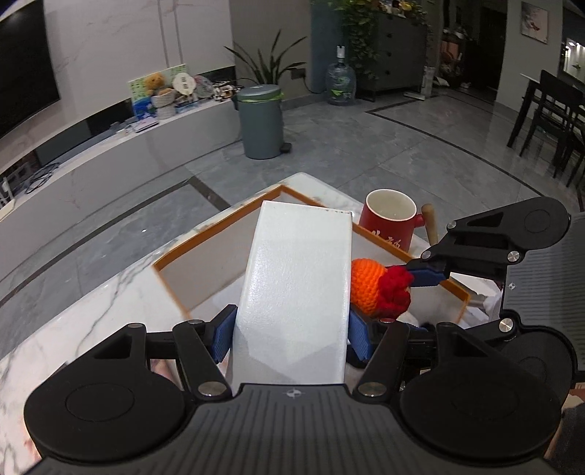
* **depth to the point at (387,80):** 2.3 m
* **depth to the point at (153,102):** 1.3 m
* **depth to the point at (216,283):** 0.4 m
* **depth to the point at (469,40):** 2.9 m
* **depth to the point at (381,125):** 1.9 m
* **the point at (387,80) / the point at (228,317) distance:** 2.9 m
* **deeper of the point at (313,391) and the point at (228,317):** the point at (228,317)
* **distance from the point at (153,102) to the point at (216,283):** 1.5 m
